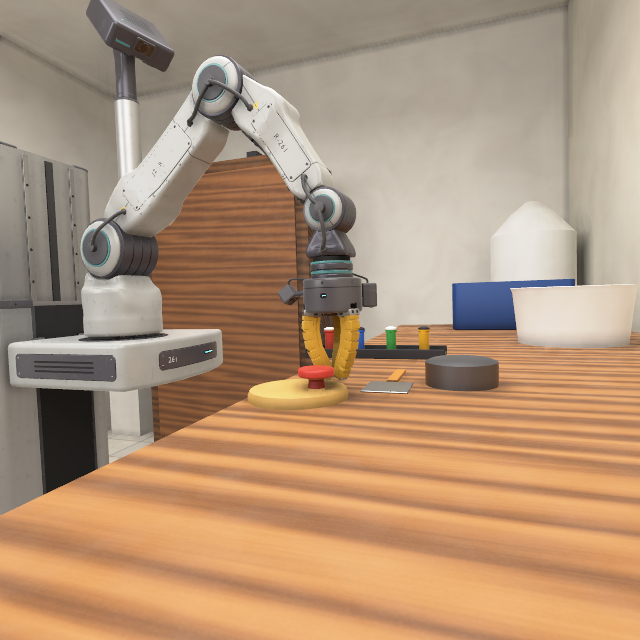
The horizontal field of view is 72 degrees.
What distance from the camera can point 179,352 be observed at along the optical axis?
797 mm

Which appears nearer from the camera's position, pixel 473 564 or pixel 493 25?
pixel 473 564

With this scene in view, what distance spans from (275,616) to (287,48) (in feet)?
11.167

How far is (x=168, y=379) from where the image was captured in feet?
2.541

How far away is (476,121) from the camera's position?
9.203 feet

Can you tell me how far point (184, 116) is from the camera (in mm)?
711

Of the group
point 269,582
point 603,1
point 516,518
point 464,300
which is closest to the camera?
point 269,582

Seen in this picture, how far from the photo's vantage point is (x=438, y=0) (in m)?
2.536

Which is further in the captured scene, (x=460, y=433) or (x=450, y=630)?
(x=460, y=433)

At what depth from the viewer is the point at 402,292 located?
3.016 meters

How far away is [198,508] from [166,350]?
0.505 metres

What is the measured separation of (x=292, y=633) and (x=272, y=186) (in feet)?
8.421

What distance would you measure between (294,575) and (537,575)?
123mm

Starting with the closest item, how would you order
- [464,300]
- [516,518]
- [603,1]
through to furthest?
[516,518]
[464,300]
[603,1]

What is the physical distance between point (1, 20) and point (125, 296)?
115.62 inches

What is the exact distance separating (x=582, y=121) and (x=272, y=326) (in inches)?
79.00

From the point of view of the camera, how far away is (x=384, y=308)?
10.045 ft

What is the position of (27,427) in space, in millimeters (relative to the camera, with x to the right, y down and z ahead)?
(-543, 200, 821)

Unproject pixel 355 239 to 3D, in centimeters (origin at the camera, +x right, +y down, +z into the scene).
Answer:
(24.9, -56.4, 309.8)

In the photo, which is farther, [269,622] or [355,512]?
[355,512]

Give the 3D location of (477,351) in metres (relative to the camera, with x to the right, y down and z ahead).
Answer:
(0.381, 0.076, 1.071)

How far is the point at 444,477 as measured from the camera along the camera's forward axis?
344mm

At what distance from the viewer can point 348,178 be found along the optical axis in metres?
3.088
